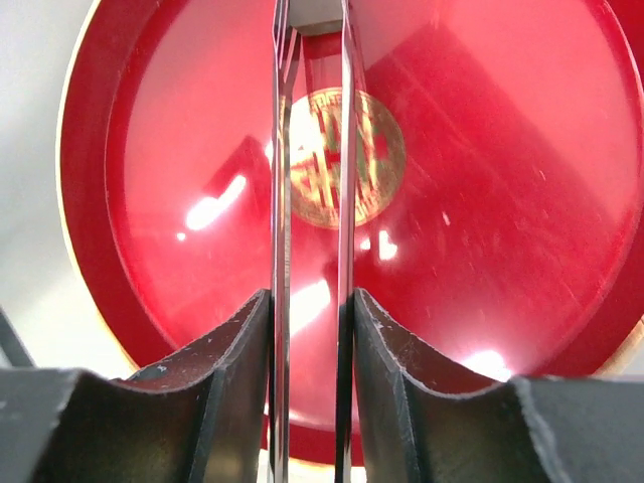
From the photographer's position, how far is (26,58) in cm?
25.2

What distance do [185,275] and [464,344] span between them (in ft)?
0.502

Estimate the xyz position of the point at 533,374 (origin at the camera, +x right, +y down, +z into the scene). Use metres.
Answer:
(0.098, 0.060, 0.180)

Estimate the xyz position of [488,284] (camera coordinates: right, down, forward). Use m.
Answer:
(0.079, 0.019, 0.187)

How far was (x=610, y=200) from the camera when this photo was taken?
6.91 inches

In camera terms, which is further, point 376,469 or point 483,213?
point 483,213

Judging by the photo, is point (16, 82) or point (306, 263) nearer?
point (306, 263)

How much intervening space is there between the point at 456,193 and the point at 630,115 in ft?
0.267

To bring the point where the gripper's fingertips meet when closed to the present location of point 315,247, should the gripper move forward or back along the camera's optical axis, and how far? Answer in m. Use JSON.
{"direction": "forward", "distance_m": 0.056}

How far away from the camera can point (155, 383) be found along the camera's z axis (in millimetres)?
65

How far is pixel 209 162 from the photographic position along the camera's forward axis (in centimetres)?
21.9

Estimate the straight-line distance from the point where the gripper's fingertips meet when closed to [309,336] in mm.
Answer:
64

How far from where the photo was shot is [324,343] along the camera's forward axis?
0.205 meters

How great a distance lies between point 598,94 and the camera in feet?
0.579

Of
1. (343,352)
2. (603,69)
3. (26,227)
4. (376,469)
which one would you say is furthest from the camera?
(26,227)

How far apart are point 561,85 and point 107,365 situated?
0.291m

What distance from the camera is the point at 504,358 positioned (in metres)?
0.186

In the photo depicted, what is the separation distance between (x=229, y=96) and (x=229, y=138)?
0.92 inches

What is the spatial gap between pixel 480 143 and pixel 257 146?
0.373 feet

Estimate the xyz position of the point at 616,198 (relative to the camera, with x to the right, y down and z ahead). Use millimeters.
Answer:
(132, -21, 175)

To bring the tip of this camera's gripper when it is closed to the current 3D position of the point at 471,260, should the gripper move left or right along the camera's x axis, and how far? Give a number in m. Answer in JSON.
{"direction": "right", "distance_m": 0.075}

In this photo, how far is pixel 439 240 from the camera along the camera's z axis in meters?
0.192

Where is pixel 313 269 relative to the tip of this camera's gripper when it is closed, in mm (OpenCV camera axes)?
(-1, -8, 57)

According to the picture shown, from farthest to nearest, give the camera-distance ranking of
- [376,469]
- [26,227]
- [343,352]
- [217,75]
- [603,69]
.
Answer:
[26,227] → [217,75] → [603,69] → [343,352] → [376,469]

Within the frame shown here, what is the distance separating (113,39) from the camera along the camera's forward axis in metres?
0.221

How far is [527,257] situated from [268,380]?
132mm

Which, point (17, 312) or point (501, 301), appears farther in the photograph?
point (17, 312)
